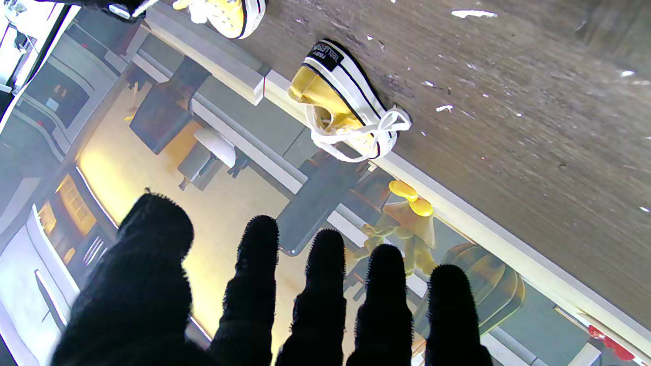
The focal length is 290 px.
the spot at pixel x=379, y=237 depth value (cm)	56.5
depth at the spot at pixel x=76, y=92 (cm)	84.1
the spot at pixel x=280, y=125 distance from viewpoint (cm)	65.8
the spot at pixel x=412, y=105 / the spot at pixel x=603, y=143 distance (cm)	17.9
the spot at pixel x=603, y=143 camera distance (cm)	17.3
closest between the spot at pixel x=589, y=150 and the spot at pixel x=412, y=105	spot at pixel x=589, y=150
